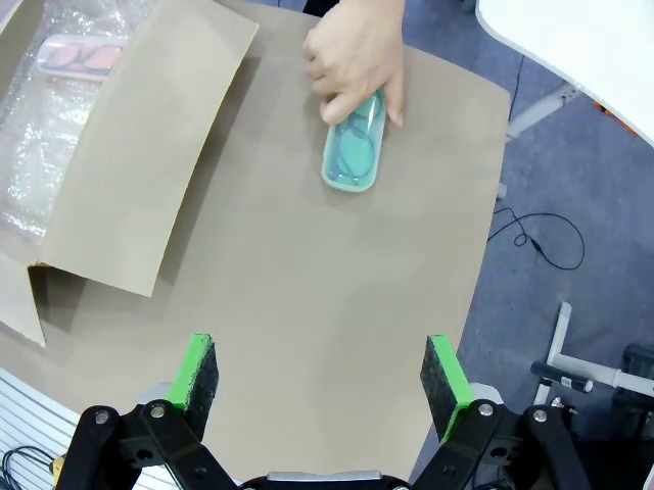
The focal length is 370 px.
Operator: distance camera the mint green case at (356,153)
Round it. Don't use digits.
Robot: forty-one centimetres
Operator: So how far away from us is the table at (307,286) in this picture? Round it. Don't use digits.
Robot: forty-one centimetres
Operator: Kindly provide the distance between point (73,52) and the mint green case at (356,153). Round it. Don't use digits.
Robot: forty-two centimetres
Operator: I'd like the distance from the camera to point (73,52). Round it. Don't use digits.
Robot: thirty-seven centimetres
Operator: Estimate the distance from the camera to point (292,131). Round it. Don't use digits.
Robot: forty-two centimetres
